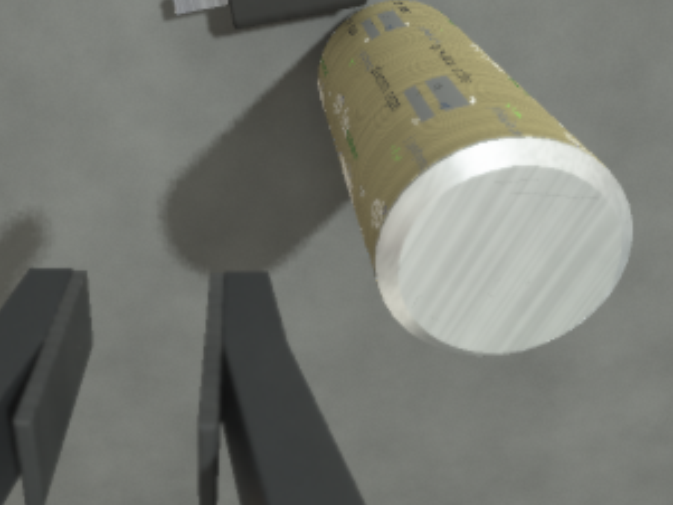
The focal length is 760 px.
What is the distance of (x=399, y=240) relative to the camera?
0.158 meters

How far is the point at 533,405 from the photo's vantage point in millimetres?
368

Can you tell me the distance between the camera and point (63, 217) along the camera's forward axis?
29.1cm

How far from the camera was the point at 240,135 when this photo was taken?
0.283 meters

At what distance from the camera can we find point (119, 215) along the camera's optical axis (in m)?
0.294

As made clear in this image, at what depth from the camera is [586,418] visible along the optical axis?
0.375 metres

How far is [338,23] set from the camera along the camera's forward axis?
0.872ft

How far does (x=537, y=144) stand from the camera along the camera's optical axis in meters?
0.153

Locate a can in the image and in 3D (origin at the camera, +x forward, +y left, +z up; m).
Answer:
[466,186], at (0.153, -0.025, 0.013)
